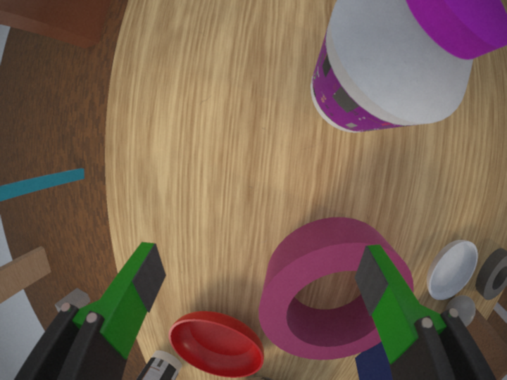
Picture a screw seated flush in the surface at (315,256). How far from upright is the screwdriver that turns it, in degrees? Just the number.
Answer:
0
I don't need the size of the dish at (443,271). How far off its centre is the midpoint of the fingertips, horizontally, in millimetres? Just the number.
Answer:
196
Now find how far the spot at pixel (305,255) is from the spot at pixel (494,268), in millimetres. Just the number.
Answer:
236
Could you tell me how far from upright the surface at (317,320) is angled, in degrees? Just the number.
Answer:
0
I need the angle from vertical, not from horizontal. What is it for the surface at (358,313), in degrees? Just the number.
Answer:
0
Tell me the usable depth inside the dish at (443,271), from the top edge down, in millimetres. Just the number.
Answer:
8
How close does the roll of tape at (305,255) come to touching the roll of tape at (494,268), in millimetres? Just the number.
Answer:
137
